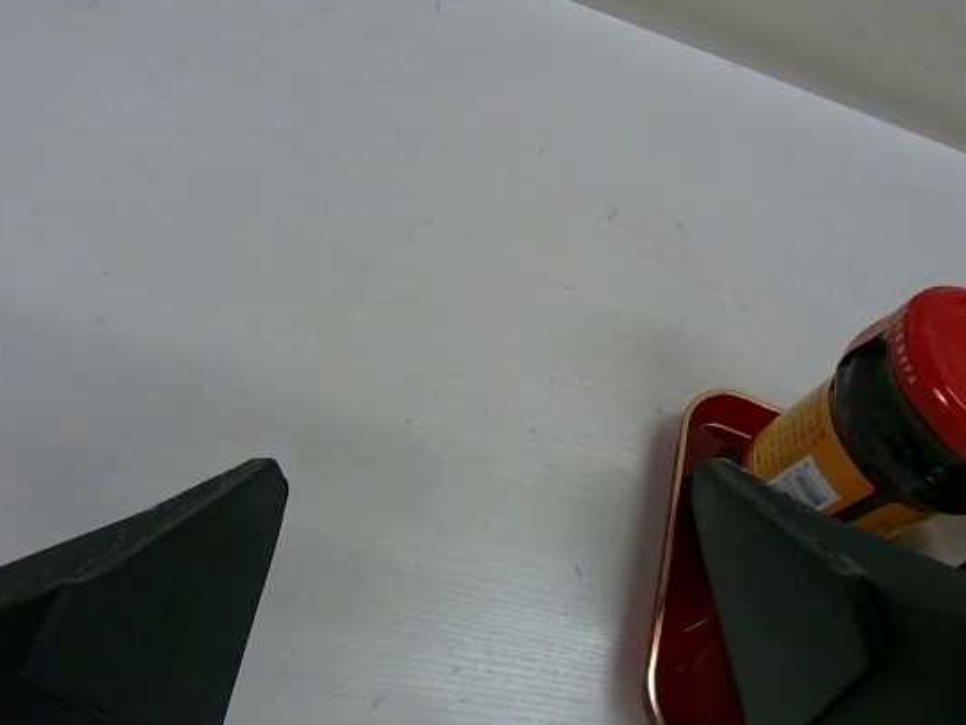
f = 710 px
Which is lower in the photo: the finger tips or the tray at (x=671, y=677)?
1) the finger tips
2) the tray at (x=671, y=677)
2
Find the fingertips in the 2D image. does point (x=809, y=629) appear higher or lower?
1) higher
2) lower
2
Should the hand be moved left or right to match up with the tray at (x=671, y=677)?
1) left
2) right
2
